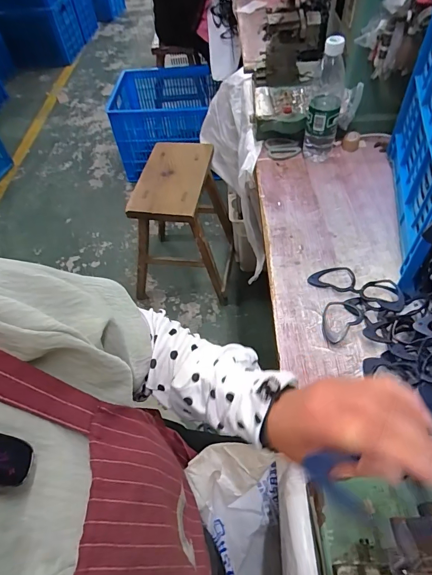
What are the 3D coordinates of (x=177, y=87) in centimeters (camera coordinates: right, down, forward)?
(-22.5, -116.7, 212.2)

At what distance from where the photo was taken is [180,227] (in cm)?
169.6

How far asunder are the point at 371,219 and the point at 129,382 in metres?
0.576

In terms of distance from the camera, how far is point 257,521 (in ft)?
1.550

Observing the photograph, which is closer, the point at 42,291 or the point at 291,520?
the point at 42,291

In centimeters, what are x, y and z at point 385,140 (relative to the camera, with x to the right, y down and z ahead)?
(39.8, -34.5, 84.9)

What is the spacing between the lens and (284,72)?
0.933 meters

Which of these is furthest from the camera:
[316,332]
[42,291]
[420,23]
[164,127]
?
[164,127]

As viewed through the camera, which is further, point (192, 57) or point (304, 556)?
point (192, 57)

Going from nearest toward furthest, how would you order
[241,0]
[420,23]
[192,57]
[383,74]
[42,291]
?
[42,291], [420,23], [383,74], [241,0], [192,57]

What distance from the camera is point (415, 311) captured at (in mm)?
492

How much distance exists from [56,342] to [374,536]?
1.161 ft

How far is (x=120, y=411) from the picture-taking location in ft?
0.879

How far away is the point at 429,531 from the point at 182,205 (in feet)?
3.351

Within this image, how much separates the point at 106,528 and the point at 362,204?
675 mm

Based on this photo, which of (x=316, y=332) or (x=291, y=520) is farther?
(x=316, y=332)

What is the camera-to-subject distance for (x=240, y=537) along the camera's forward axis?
485mm

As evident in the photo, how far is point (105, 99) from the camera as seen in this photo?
253.1 centimetres

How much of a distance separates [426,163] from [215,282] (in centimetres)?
90.4

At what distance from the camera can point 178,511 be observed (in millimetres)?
285

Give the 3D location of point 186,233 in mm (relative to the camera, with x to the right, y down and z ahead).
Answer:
(-143, -260, 1729)

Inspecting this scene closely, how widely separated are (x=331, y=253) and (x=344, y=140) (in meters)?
0.344

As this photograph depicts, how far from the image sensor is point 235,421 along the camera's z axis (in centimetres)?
30.9
